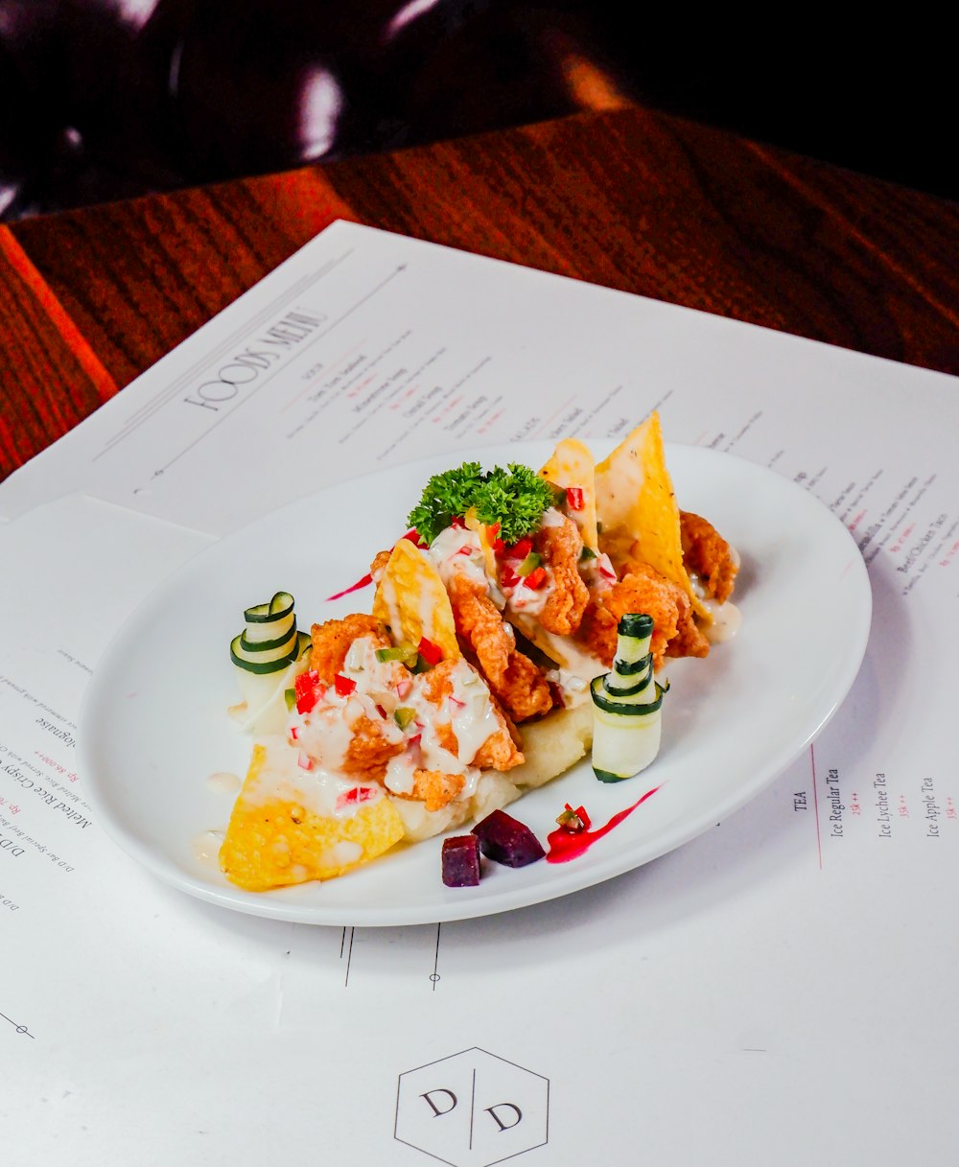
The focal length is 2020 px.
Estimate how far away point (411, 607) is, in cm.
70.7
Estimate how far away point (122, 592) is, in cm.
85.0
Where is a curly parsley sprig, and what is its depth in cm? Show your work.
Position in the image: (485, 499)
Endpoints: (413, 508), (554, 494)
Apparent span = sqrt((554 - 413)**2 + (508 - 494)**2) = 142 px
Physical span ~ 5.1 cm
Distance = focal length * physical span / apparent span = 2020 * 5.1 / 142 = 72.5 cm
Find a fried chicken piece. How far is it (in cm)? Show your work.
Position in the image: (497, 650)
Endpoints: (452, 575), (536, 714)
Apparent span = sqrt((536 - 452)**2 + (714 - 575)**2) = 162 px
Physical span ~ 5.7 cm
Distance = focal length * physical span / apparent span = 2020 * 5.7 / 162 = 71.1 cm
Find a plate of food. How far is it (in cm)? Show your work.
Position in the image: (475, 682)
Endpoints: (84, 781), (866, 576)
Apparent span = sqrt((866 - 84)**2 + (781 - 576)**2) = 808 px
Physical span ~ 28.6 cm
Distance = focal length * physical span / apparent span = 2020 * 28.6 / 808 = 71.5 cm
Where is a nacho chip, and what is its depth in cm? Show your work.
Position in the image: (643, 508)
Endpoints: (624, 440), (699, 615)
Apparent span = sqrt((699 - 624)**2 + (615 - 440)**2) = 190 px
Physical span ~ 7.0 cm
Distance = focal length * physical span / apparent span = 2020 * 7.0 / 190 = 74.4 cm
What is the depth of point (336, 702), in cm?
68.8
